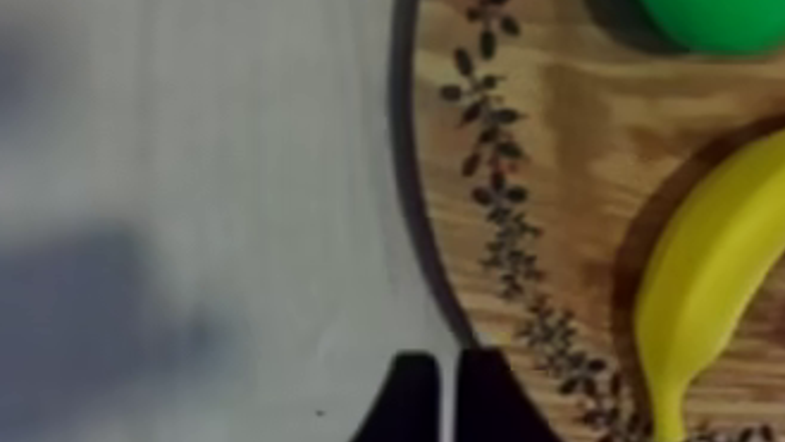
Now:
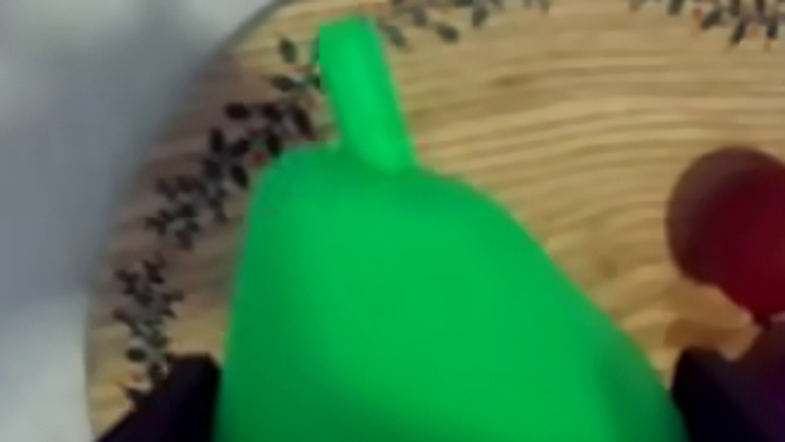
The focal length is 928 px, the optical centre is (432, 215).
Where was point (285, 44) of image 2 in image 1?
out of view
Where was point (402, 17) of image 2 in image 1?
out of view
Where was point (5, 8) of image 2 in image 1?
out of view
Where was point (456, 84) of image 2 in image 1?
out of view
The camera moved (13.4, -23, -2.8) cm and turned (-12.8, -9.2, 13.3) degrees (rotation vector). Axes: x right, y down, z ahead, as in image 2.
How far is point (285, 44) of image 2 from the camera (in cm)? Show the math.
Same point in image 1: out of view, so can't triangulate
Depth by eye ≈ 28.0 cm
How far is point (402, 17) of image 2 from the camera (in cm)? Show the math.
Same point in image 1: out of view, so can't triangulate
Depth by eye ≈ 28.4 cm
